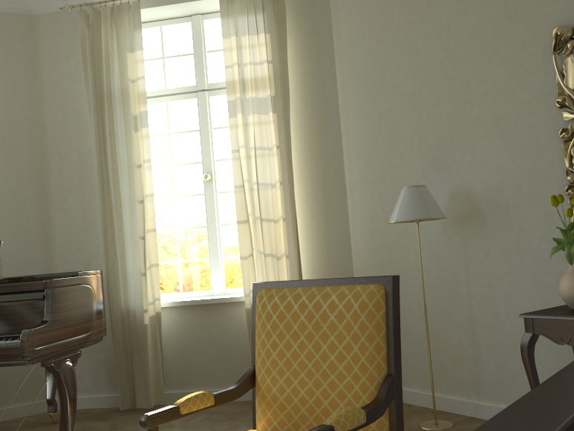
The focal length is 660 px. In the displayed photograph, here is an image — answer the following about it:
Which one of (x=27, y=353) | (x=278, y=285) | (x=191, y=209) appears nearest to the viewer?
(x=278, y=285)

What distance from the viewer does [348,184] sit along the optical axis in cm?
535

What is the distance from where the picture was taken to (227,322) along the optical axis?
18.2 feet

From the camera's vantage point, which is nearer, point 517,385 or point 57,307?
point 57,307

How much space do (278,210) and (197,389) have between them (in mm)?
1665

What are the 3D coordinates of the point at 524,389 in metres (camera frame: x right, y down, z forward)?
(1.46, 1.07, 3.98)

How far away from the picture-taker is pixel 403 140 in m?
4.79

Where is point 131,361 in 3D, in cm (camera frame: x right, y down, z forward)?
(-129, 122, 557)

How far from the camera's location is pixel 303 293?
2427 millimetres

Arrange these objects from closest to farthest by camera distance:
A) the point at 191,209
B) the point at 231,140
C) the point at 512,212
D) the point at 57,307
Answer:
the point at 57,307 → the point at 512,212 → the point at 231,140 → the point at 191,209

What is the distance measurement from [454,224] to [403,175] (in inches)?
23.6

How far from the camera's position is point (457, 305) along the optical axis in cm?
441

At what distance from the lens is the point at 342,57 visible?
210 inches

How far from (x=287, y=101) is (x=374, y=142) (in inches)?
31.7

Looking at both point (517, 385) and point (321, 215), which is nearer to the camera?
point (517, 385)

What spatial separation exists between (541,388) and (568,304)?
3.14 metres

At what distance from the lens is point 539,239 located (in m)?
3.85

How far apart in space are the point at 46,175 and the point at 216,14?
208 cm

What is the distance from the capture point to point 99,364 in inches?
227

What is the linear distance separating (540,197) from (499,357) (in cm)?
106

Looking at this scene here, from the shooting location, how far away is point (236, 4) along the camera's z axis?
5.44m

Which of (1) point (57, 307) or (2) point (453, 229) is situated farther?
(2) point (453, 229)

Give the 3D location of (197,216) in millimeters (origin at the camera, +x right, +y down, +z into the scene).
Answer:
(-804, 10, 5962)
